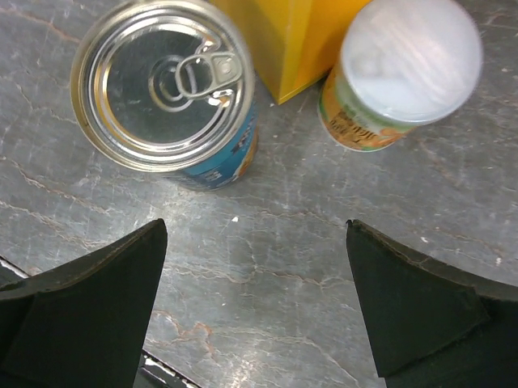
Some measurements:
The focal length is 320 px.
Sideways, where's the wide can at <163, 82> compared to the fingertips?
Left by 0.043 m
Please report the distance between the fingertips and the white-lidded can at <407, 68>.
0.118 m
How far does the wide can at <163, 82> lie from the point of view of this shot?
0.146 m
